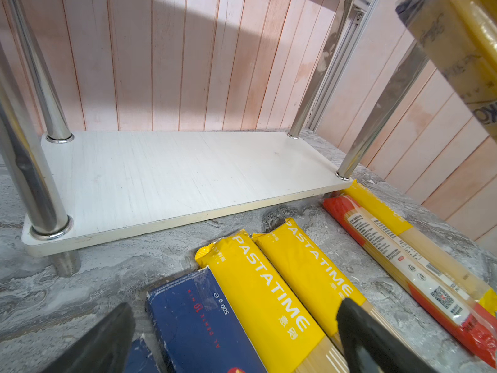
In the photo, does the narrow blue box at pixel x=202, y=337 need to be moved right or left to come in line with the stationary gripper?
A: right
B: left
A: right
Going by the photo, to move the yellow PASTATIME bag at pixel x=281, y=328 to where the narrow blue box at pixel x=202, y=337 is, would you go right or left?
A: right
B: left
B: left
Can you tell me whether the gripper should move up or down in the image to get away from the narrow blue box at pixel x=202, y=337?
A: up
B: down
A: up
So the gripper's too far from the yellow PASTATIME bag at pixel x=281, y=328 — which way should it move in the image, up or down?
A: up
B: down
B: down
